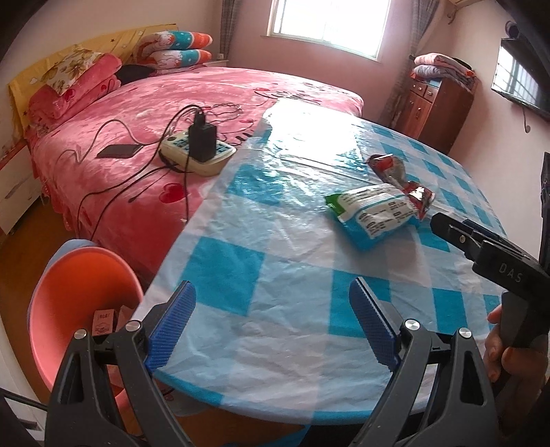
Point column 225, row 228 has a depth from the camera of 0.179 m.
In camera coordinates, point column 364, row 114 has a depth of 2.184 m.
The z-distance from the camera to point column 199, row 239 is 0.169 m.
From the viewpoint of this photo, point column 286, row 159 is 0.268 m away.
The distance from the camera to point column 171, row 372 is 0.096 m.
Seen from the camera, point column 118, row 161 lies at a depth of 0.392 m.
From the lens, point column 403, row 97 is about 1.702 m away.
